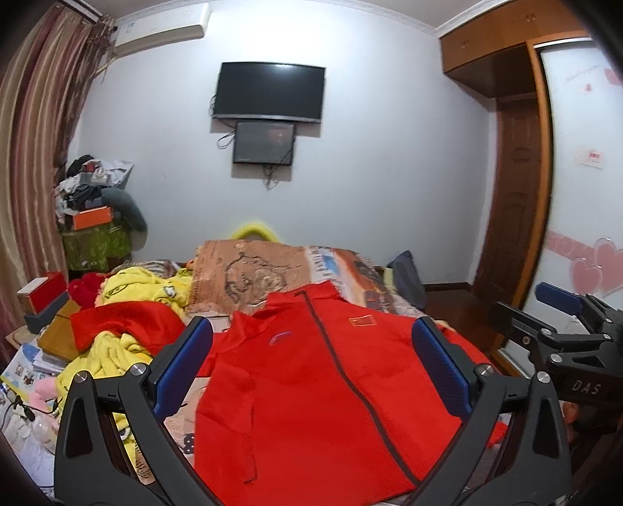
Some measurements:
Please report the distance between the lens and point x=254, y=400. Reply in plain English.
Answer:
Close to 1.1ft.
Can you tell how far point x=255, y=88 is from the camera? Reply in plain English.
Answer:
4.1ft or so.
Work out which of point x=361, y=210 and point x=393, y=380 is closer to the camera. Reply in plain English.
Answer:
It's point x=393, y=380.
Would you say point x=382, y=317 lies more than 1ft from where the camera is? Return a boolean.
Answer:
true
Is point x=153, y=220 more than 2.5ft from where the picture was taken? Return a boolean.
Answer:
true
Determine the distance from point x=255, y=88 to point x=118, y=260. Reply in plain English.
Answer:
Roughly 4.9ft.
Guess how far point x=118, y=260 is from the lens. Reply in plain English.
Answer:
Somewhere near 4.2ft.
